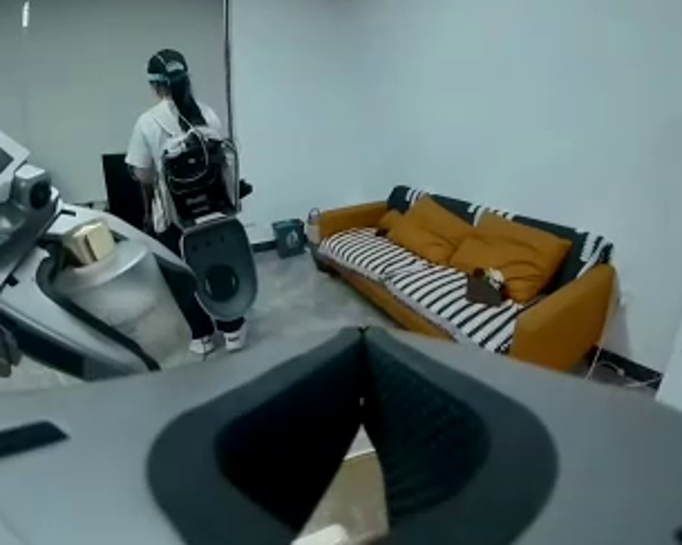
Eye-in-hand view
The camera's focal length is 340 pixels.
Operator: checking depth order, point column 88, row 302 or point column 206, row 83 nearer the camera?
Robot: Point column 88, row 302.
